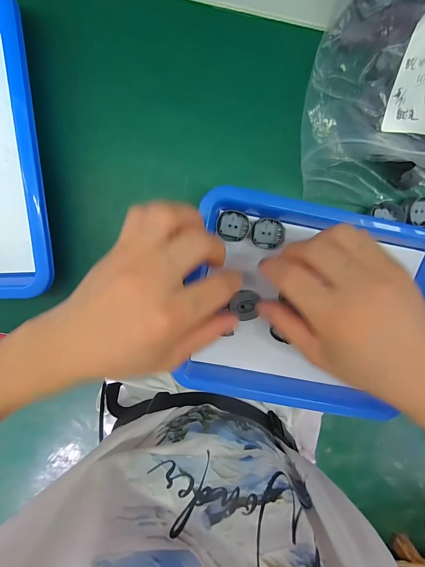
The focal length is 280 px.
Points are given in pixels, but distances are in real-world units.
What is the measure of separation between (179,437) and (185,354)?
0.122 meters

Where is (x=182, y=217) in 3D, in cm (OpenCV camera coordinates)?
(-1.7, -3.8, 16.0)

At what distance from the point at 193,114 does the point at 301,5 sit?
0.109 meters

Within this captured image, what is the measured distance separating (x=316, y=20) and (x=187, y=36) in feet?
0.315

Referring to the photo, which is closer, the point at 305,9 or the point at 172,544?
the point at 172,544

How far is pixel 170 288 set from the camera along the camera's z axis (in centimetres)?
16.0

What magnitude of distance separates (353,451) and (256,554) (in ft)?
3.712

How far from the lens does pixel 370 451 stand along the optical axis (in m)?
1.047

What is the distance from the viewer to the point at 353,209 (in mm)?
242

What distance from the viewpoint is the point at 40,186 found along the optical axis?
21.2 cm

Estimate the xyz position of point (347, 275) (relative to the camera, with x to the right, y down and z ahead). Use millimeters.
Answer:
(81, -5, 165)

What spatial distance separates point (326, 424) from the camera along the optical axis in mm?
1074

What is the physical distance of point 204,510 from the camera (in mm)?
210

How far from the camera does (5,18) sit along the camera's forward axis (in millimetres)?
188

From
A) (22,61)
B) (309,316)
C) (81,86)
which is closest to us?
(309,316)

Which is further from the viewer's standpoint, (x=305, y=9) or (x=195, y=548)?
(x=305, y=9)

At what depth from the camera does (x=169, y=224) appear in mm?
158

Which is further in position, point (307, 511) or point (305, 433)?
point (305, 433)

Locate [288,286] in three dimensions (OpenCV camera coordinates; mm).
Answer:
(47, 2, 170)

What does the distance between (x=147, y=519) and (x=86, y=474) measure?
55 mm

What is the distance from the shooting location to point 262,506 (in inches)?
8.42

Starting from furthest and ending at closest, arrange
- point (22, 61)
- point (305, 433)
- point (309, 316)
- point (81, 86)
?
point (305, 433) → point (81, 86) → point (22, 61) → point (309, 316)

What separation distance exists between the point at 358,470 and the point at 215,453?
3.864 ft
